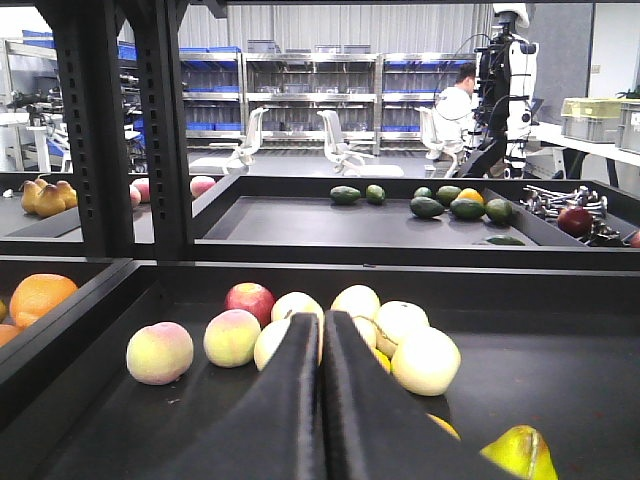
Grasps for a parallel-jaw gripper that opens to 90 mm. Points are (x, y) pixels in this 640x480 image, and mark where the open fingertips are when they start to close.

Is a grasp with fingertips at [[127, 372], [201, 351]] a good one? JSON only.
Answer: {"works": false, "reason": "slips"}

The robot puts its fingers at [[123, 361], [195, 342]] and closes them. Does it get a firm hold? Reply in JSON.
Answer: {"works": true}

